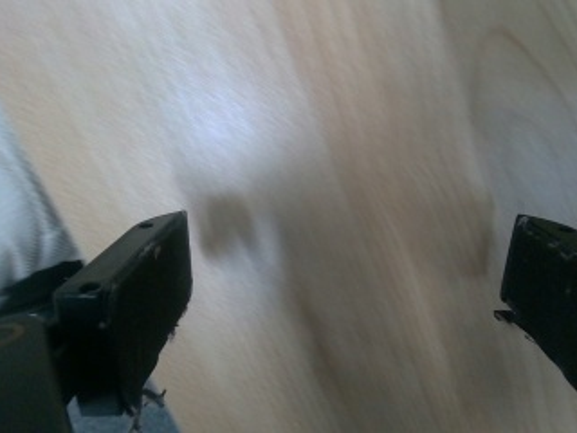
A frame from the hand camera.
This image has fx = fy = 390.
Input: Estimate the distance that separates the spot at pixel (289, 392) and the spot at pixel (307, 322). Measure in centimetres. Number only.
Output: 2.6
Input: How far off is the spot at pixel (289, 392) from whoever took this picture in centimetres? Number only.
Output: 12.6
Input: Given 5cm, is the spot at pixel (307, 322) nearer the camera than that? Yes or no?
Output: No
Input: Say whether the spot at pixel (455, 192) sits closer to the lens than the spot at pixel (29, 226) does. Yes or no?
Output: Yes
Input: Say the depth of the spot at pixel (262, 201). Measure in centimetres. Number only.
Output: 11.1
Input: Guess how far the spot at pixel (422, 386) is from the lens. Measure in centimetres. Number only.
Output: 12.0
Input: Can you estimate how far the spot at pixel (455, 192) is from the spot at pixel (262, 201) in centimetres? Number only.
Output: 5.3
